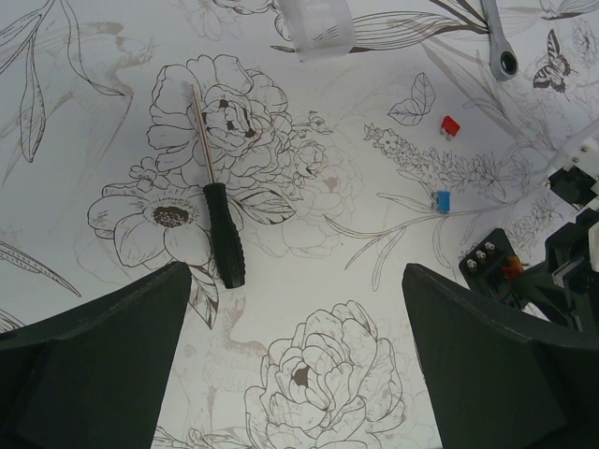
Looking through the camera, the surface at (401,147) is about 13.2 inches away.
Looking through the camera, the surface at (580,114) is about 17.8 inches away.
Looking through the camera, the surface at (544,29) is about 17.3 inches away.
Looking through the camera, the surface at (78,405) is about 3.0 inches away.
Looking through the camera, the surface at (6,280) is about 8.4 inches away.
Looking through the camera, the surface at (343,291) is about 11.8 inches away.
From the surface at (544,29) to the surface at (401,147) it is 11.1 inches.
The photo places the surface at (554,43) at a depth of 17.5 inches.
